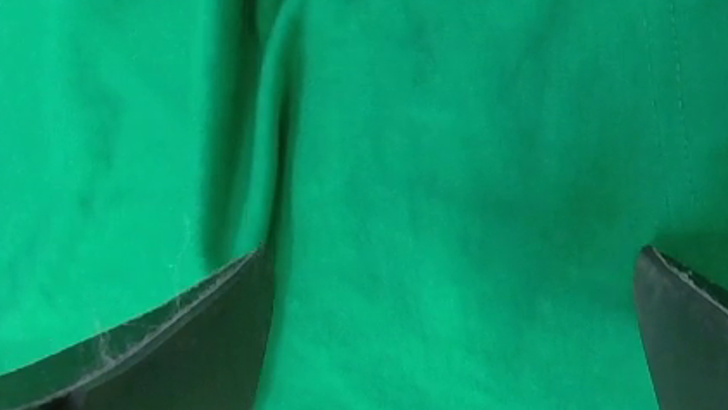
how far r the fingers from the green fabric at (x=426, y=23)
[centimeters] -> ~6.0 cm
